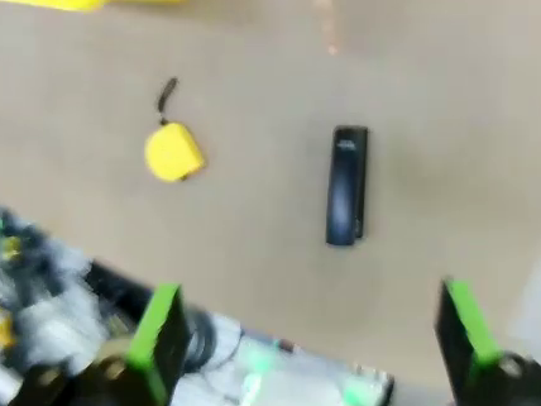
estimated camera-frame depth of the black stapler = 0.43 meters
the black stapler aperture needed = 0.03 meters
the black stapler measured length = 0.12 meters
